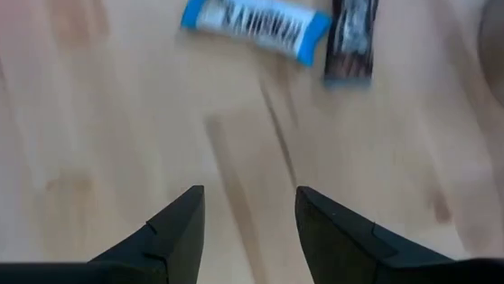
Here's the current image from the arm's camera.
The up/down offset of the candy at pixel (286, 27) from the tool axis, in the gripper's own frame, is 6.4 centimeters up.
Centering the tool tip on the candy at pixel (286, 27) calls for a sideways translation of 2.4 centimeters right.
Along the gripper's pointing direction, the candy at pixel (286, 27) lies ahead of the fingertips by 10.0 centimeters.
